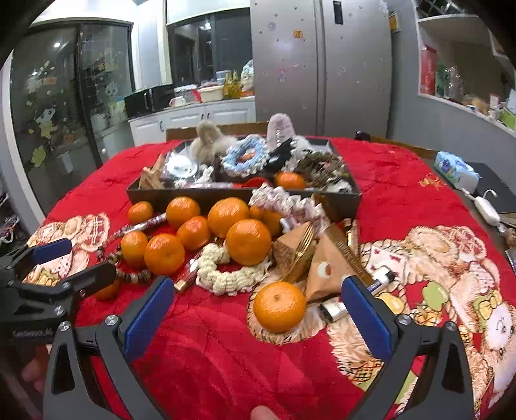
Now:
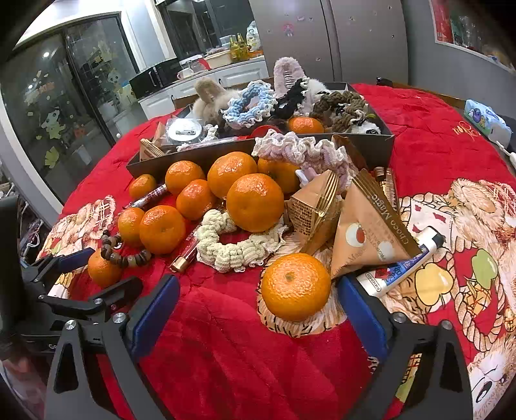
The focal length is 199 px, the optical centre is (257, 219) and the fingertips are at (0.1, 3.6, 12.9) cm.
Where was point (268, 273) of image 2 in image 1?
[260, 294]
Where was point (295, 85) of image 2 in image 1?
[285, 142]
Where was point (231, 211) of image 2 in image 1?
[230, 247]
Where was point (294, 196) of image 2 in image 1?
[279, 240]
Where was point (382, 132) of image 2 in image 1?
[353, 190]
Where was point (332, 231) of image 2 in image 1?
[306, 267]
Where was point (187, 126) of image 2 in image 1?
[185, 163]
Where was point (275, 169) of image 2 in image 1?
[264, 216]
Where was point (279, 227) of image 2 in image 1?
[265, 262]
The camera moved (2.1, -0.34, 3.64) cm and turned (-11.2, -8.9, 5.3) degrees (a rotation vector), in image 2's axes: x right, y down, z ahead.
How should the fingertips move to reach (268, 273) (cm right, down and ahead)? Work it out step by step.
Match in image 1: (260, 294)
Lens distortion: small
Corrected for the turn = (260, 294) rotated by (11.2, 8.9, -5.3) degrees = (295, 251)
Shift in x = 295 - 268 = 27 px
Pixels from centre = 295 - 257 = 38 px
Depth = (focal length * move right - pixels from centre * move ahead) / shift = (199 * 2.1 - 38 * 3.64) / 27 = (417.9 - 138.32) / 27 = 279.58 / 27 = 10.4 cm
Right of the camera = (x - centre x) * depth / focal length = (268 - 257) * 10.4 / 199 = 0.6 cm
Down from the camera = (y - centre y) * depth / focal length = (273 - 219) * 10.4 / 199 = 2.8 cm
Offset = (right, down, depth) - fingertips = (0.6, 2.8, 10.4) - (0.1, 3.6, 12.9) = (0.5, -0.8, -2.5) cm
Between the fingers? maybe
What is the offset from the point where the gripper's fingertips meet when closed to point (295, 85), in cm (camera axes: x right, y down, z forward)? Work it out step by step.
Match in image 1: (285, 142)
Lens distortion: too large to triangulate
Depth ≈ 18.2 cm
Right of the camera ≈ 4.2 cm
Down from the camera ≈ -14.9 cm
Offset = (right, down, depth) - fingertips = (4.2, -14.9, 18.2) - (0.1, 3.6, 12.9) = (4.1, -18.5, 5.3) cm
Between the fingers? no
